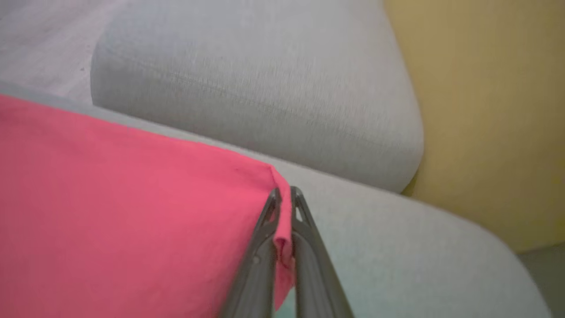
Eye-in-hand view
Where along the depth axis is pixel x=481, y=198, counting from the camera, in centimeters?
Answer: 34.0 cm.
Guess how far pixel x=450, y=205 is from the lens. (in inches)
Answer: 14.8 in.
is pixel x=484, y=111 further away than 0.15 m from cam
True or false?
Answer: True.
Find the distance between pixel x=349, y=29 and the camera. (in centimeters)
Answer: 43.6 cm.
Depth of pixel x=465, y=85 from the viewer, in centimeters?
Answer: 36.8 cm.
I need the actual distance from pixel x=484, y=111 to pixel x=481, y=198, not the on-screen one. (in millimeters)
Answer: 135 mm.
